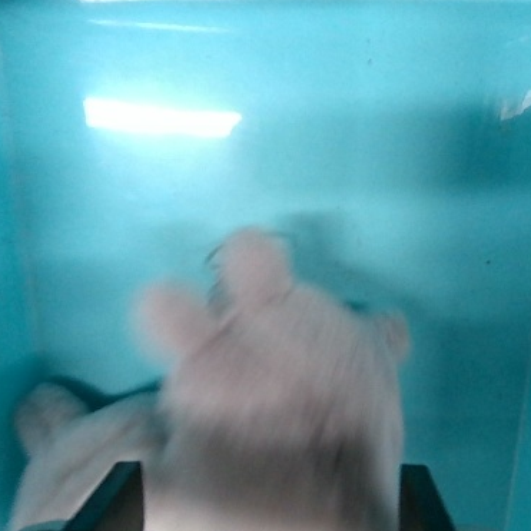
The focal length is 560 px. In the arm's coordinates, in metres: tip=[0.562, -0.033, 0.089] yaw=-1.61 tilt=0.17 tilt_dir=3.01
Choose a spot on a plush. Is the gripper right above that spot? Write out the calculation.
Plush: pixel (266, 440)
Where the gripper would land: (270, 505)
Offset right in the picture ≈ 0.000 m
Offset up in the picture ≈ 0.020 m
Picture right, in the arm's axes = (cos(yaw), sin(yaw)) = (cos(-1.61), sin(-1.61)) = (-0.039, -0.999)
Picture up, in the arm's axes = (-sin(yaw), cos(yaw)) = (0.999, -0.039)
Move = offset right · picture right + offset up · picture up = 0.000 · (-0.039, -0.999) + 0.020 · (0.999, -0.039) = (0.020, -0.001) m
Target = tip + move = (0.562, -0.033) + (0.020, -0.001) = (0.582, -0.034) m
Distance to move = √(0.020² + (-0.001)²) = 0.02002 m
Lined up (within 0.02 m)? 0.02002 ≥ 0.02, so no
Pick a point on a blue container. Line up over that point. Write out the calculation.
Blue container: pixel (498, 142)
Where the gripper would land: (270, 505)
Offset right in the picture ≈ 0.088 m
Offset up in the picture ≈ 0.103 m
Picture right, in the arm's axes = (cos(yaw), sin(yaw)) = (cos(-1.61), sin(-1.61)) = (-0.039, -0.999)
Picture up, in the arm's axes = (-sin(yaw), cos(yaw)) = (0.999, -0.039)
Move = offset right · picture right + offset up · picture up = 0.088 · (-0.039, -0.999) + 0.103 · (0.999, -0.039) = (0.099, -0.092) m
Target = tip + move = (0.562, -0.033) + (0.099, -0.092) = (0.661, -0.125) m
Distance to move = √(0.099² + (-0.092)²) = 0.135 m
Already lined up (within 0.02 m)? 0.135 ≥ 0.02, so no
